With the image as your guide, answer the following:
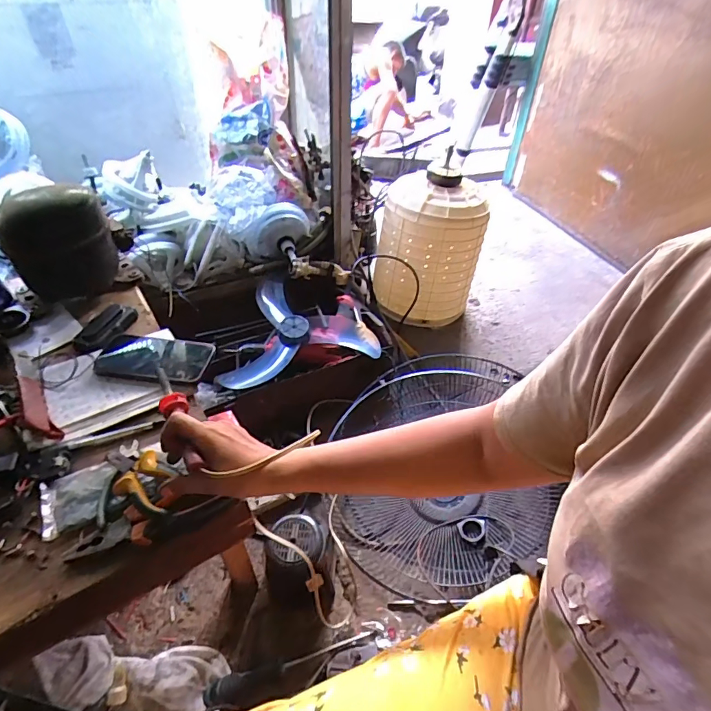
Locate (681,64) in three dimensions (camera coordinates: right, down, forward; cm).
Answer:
(84.6, -75.7, 114.3)

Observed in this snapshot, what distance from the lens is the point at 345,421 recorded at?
3.056 ft

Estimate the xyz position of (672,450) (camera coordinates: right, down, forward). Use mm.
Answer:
(148, 44, 205)

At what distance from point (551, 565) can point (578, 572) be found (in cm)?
2.0

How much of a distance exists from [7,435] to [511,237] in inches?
61.76

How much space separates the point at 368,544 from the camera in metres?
0.79

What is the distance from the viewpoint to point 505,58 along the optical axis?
1.72m

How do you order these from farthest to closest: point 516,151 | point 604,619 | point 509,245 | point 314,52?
point 516,151 → point 509,245 → point 314,52 → point 604,619

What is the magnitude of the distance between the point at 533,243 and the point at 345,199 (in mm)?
852

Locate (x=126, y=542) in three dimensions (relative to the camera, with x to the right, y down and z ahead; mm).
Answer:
(-244, 199, 468)

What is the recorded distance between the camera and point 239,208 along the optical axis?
3.281 feet

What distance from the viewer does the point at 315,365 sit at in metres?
0.99

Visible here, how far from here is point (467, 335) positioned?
4.148 feet

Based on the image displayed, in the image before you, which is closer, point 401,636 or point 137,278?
point 401,636

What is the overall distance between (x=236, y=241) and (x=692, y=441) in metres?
1.01

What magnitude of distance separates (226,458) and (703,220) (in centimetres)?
138.1

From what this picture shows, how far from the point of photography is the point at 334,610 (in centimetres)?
72.7

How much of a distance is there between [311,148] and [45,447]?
2.784ft

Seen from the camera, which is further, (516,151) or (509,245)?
(516,151)

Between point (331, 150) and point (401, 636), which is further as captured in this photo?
point (331, 150)

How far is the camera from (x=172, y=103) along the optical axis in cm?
114.2

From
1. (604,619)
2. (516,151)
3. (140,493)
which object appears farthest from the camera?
(516,151)

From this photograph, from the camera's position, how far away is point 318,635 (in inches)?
27.59
